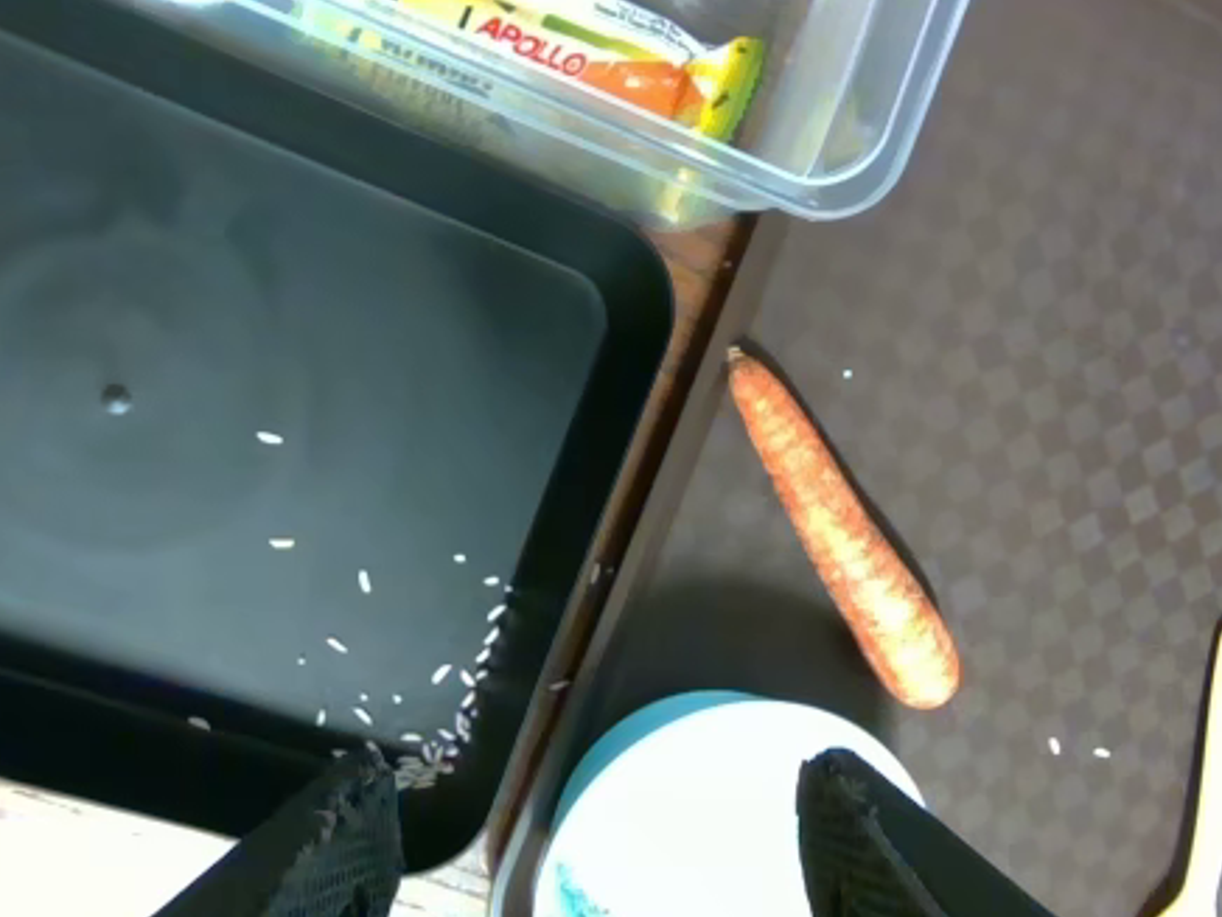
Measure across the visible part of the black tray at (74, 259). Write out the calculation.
Real span ≈ 19.4 cm
Edges: (26, 782), (209, 47)
Span in the image = √((209 - 26)² + (782 - 47)²) = 757 px
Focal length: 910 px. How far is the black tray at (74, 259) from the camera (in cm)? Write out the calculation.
Distance = focal length · real span / span in the image = 910 · 19.4 / 757 = 23.3 cm
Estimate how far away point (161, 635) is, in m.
0.26
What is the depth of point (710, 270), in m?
0.29
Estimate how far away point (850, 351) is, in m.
0.30
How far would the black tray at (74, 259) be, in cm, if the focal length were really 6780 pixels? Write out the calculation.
Distance = focal length · real span / span in the image = 6780 · 19.4 / 757 = 173.8 cm
